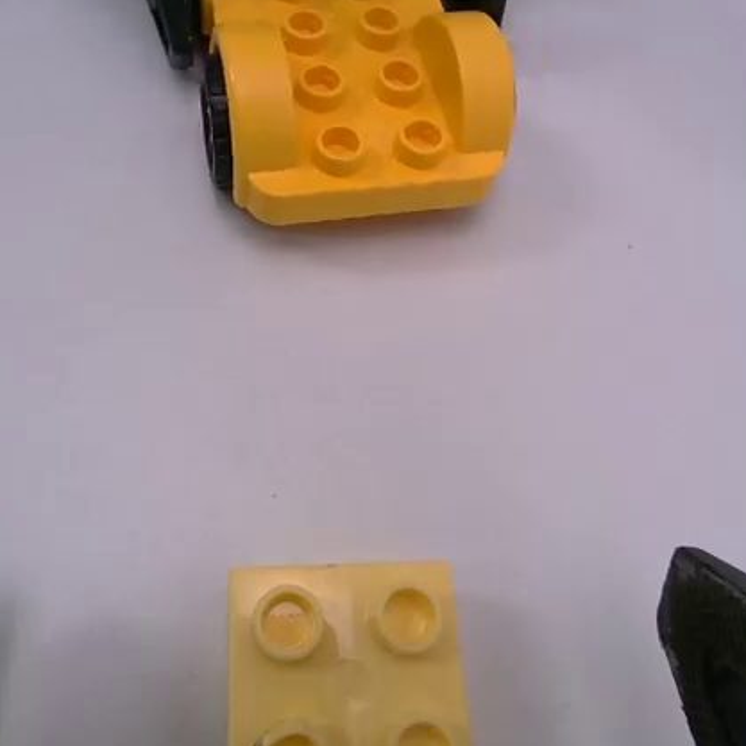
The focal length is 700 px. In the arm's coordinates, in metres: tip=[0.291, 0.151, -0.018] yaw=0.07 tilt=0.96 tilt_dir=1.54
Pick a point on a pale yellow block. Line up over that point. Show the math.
Pale yellow block: pixel (351, 659)
Going straight down, the gripper lands at: (318, 595)
Offset right in the image ≈ 0.004 m
Offset up in the image ≈ -0.008 m
Image right, in the arm's axes = (cos(yaw), sin(yaw)) = (cos(0.07), sin(0.07)) = (0.998, 0.070)
Image up, in the arm's axes = (-sin(yaw), cos(yaw)) = (-0.070, 0.998)
Move = offset right · image right + offset up · image up = 0.004 · (0.998, 0.070) + (-0.008) · (-0.070, 0.998) = (0.005, -0.008) m
Goal = tip + move = (0.291, 0.151) + (0.005, -0.008) = (0.296, 0.143) m
Distance to move = √(0.005² + (-0.008)²) = 0.009 m
Already lined up (within 0.02 m)? 0.009 < 0.02, so yes
